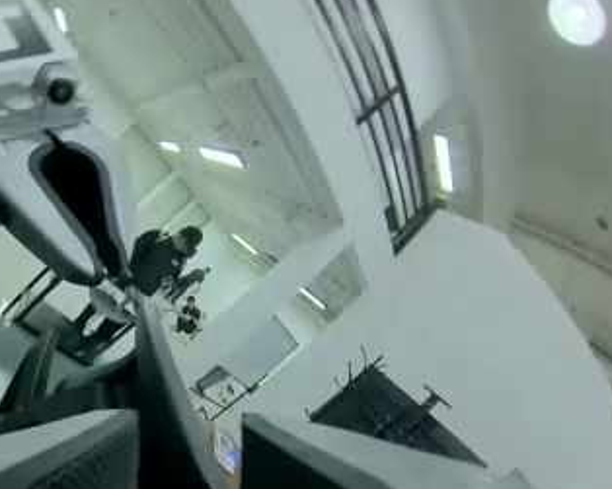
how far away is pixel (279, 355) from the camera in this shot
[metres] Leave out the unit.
3.62
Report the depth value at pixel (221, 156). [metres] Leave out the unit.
3.34
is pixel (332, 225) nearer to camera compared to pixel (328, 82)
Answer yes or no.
No
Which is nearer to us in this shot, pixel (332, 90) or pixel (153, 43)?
pixel (332, 90)
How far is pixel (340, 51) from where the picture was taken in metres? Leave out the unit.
2.34
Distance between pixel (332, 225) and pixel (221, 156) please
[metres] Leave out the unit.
1.61
